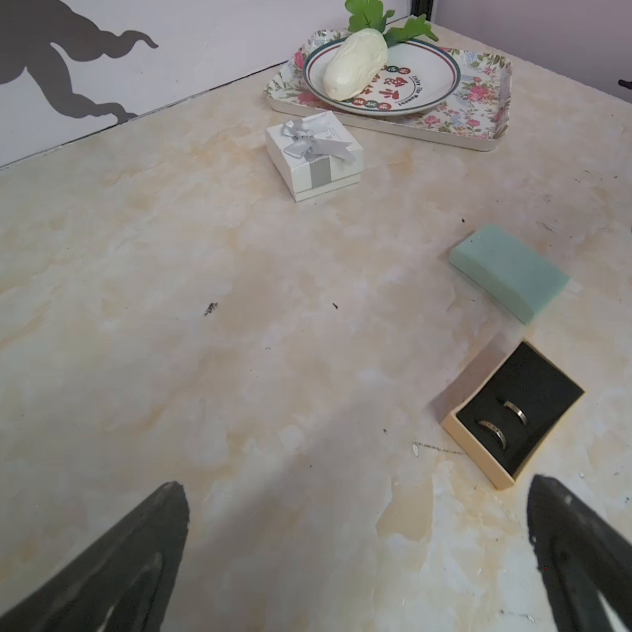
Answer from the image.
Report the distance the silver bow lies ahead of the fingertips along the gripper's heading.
29.3 centimetres
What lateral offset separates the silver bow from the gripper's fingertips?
left: 4.1 centimetres
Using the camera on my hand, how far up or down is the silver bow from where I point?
up: 5.8 centimetres
